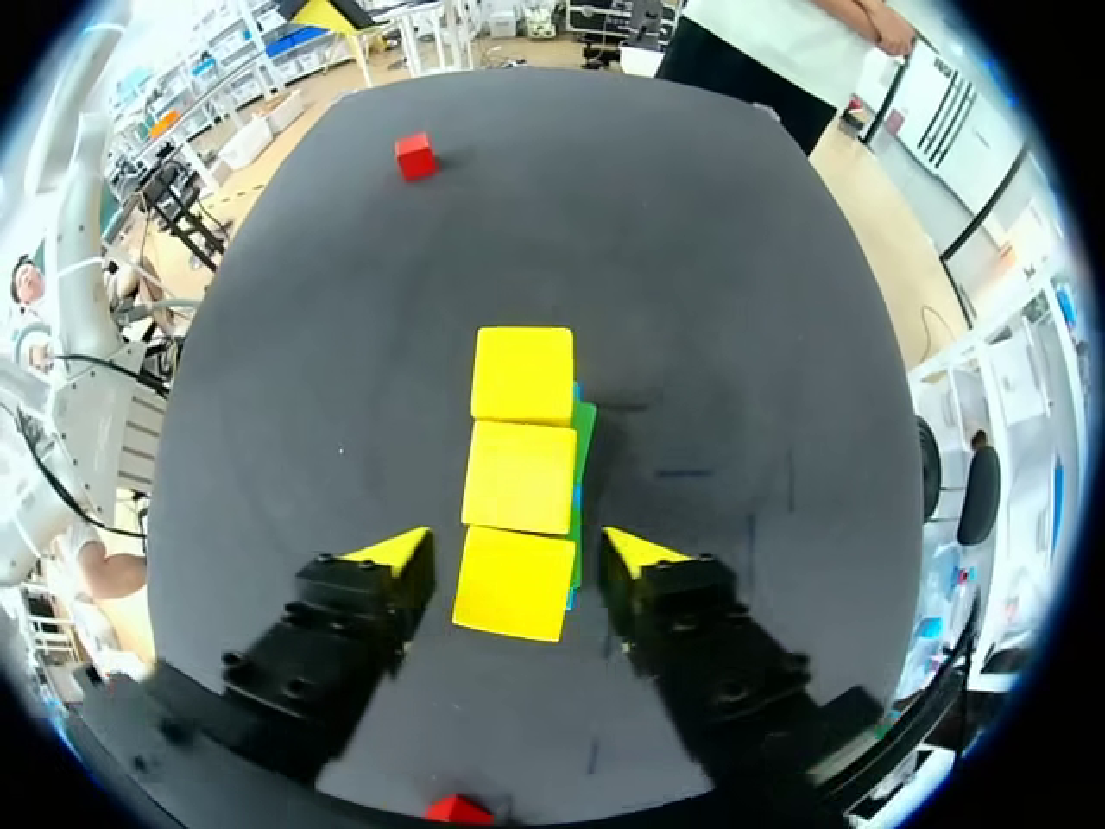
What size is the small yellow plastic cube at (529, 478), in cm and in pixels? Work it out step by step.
Actual size: about 3.0 cm
Endpoints: (468, 471), (572, 483)
Apparent size = sqrt((572 - 468)^2 + (483 - 471)^2) = 105 px
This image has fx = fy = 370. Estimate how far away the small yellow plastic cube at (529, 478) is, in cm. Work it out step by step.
Distance = focal length * actual size / apparent size = 370 * 3.0 / 105 = 10.6 cm
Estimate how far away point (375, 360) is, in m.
0.212
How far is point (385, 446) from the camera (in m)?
0.194
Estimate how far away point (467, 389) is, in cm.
20.4
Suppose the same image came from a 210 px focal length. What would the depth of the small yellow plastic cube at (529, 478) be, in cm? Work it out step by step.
Distance = focal length * actual size / apparent size = 210 * 3.0 / 105 = 6.0 cm
